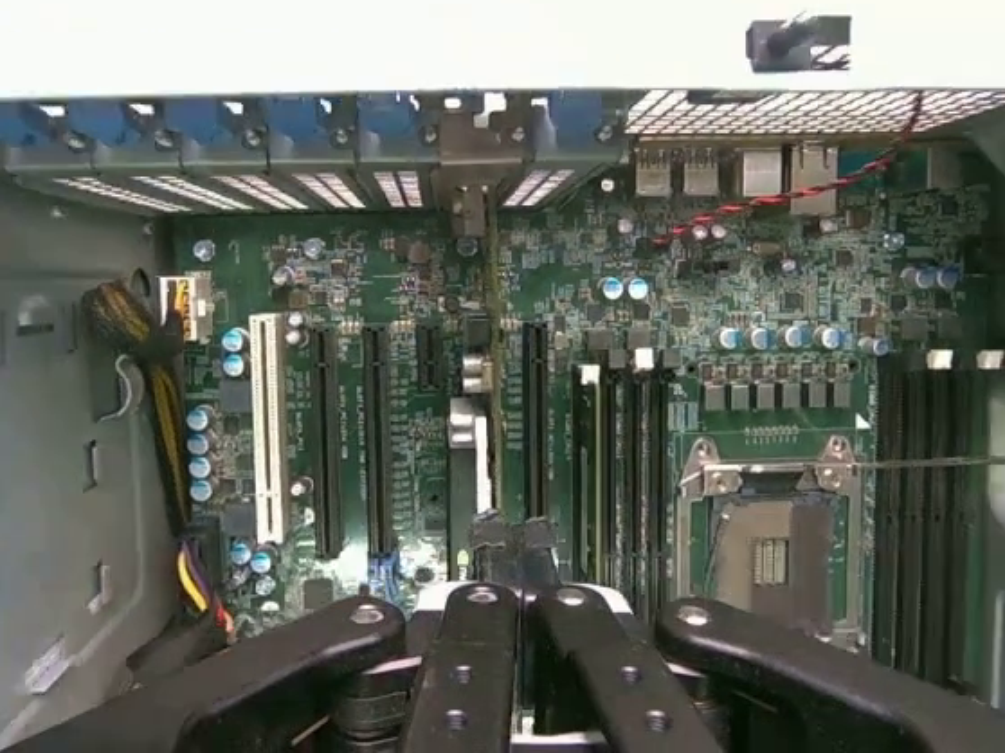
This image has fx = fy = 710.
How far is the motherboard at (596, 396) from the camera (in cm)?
28.1
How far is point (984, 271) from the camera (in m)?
0.28
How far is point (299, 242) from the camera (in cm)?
27.2
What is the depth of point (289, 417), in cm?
27.5
